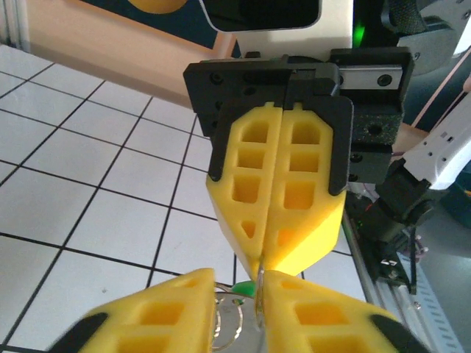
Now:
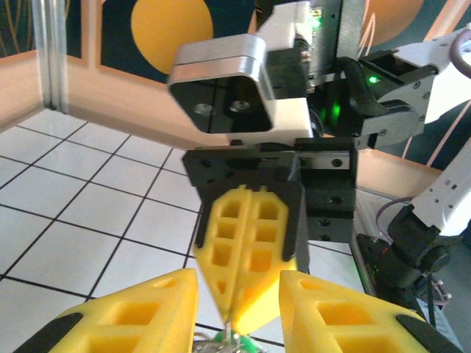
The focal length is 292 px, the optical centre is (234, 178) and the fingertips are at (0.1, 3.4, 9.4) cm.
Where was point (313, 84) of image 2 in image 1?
out of view
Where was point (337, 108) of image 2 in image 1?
[360, 31]
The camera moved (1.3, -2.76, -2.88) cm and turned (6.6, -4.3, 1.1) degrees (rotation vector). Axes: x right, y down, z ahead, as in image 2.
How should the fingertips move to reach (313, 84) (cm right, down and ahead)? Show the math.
Same point in image 1: out of view, so can't triangulate
Depth ≈ 20.1 cm
Right of the camera = (x - centre x) × depth / focal length = (313 - 234) × 20.1 / 292 = 5.4 cm
Down from the camera = (y - centre y) × depth / focal length = (84 - 178) × 20.1 / 292 = -6.5 cm
Offset = (right, down, depth) - fingertips = (5.4, -6.5, 20.1) - (0.1, 3.4, 9.4) = (5.3, -9.9, 10.7) cm
Between the fingers? no
